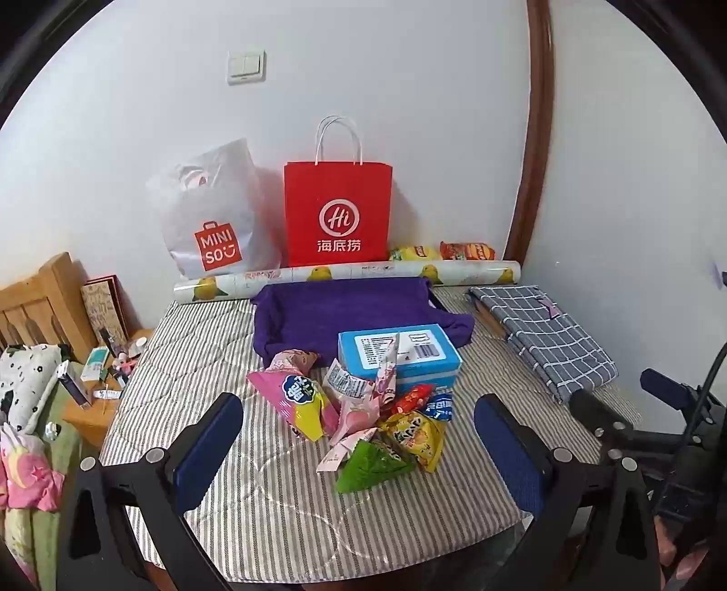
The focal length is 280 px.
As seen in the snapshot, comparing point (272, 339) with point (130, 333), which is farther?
point (130, 333)

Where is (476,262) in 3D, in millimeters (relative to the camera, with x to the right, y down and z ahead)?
(300, -136, 658)

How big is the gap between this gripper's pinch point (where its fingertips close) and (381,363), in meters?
0.182

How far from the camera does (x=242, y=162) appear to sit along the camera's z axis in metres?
0.446

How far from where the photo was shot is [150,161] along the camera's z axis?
46.4cm

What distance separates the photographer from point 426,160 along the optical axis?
0.625 m

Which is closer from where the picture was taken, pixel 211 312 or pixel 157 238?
pixel 211 312

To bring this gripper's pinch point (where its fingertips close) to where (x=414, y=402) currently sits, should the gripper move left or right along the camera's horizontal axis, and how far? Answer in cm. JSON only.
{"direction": "right", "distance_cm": 6.4}

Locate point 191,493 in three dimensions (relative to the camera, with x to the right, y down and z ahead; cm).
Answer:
(-5.0, 5.4, 6.0)

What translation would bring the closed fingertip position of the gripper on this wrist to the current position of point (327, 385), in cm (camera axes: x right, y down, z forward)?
(-3.8, 5.2, 20.8)

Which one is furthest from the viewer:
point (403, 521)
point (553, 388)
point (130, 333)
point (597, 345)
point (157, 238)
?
point (130, 333)

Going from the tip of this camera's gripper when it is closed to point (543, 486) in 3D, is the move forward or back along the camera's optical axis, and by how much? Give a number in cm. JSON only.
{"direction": "back", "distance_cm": 7.7}

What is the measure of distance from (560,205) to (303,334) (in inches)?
30.08

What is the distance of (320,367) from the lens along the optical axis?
413 mm

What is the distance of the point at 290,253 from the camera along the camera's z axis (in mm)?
595

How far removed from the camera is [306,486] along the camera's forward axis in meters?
0.257

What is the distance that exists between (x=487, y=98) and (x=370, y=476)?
0.871m

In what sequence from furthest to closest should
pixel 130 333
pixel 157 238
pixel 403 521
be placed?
pixel 130 333 > pixel 157 238 > pixel 403 521

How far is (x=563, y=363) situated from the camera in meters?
0.399

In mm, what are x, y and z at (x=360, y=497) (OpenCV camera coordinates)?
(2, 191, 250)

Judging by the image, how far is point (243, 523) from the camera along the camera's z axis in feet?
0.684

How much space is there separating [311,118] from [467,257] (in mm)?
545

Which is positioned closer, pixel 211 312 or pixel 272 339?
pixel 272 339

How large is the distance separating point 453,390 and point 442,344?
0.073 meters

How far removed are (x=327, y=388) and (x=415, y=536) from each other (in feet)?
0.670

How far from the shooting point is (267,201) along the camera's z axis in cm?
60.9

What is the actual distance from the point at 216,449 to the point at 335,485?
0.227 metres
